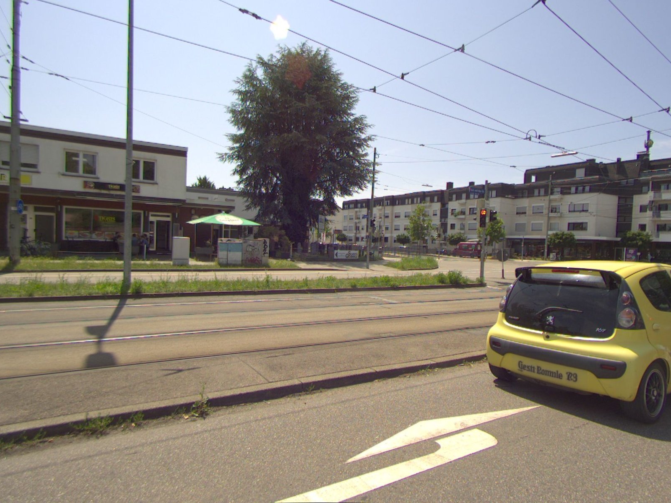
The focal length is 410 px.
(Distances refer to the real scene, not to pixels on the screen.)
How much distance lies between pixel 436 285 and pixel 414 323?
751 cm

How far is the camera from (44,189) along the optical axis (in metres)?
22.7

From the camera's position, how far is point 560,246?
63165 mm

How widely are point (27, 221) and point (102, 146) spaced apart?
21.1ft

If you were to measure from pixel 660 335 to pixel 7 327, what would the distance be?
8354mm

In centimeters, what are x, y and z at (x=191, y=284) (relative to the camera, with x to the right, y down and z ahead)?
(-381, 84, 1080)

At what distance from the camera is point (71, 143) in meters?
23.3

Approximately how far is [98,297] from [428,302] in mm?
7922

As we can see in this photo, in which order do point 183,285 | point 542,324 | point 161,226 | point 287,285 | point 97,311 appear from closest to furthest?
point 542,324, point 97,311, point 183,285, point 287,285, point 161,226

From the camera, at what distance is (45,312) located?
7.33 metres

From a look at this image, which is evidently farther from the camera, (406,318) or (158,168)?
(158,168)

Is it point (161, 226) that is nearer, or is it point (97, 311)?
point (97, 311)

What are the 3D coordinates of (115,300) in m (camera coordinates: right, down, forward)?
(-4.80, 1.03, 8.86)

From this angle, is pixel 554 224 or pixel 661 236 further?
pixel 554 224

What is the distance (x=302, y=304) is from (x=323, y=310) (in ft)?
3.67

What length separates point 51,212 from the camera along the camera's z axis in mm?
25217

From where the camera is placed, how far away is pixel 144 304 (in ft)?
28.4

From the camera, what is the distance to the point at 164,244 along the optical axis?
2939cm

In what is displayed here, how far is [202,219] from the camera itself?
25.0 metres

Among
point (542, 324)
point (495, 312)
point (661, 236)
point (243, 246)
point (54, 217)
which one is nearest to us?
point (542, 324)

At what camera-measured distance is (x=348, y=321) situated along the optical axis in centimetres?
791

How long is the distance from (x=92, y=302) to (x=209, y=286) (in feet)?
9.24

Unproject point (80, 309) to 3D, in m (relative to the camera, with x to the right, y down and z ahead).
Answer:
(-4.88, 1.07, 7.75)
